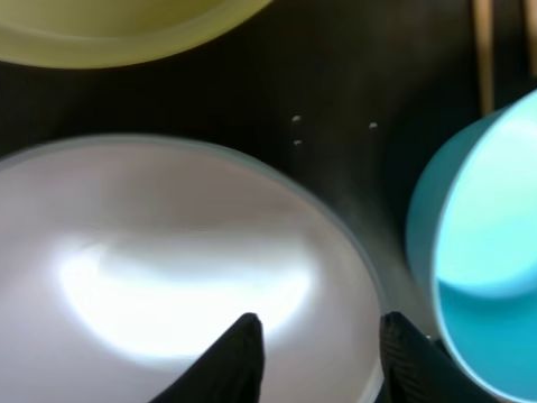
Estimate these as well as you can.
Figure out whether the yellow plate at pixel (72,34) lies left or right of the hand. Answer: Left.
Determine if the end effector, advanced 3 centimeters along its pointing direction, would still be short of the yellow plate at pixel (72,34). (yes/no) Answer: Yes.
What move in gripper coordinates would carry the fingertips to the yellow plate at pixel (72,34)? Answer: 8.0 centimeters to the left, 7.0 centimeters up, 6.0 centimeters forward.
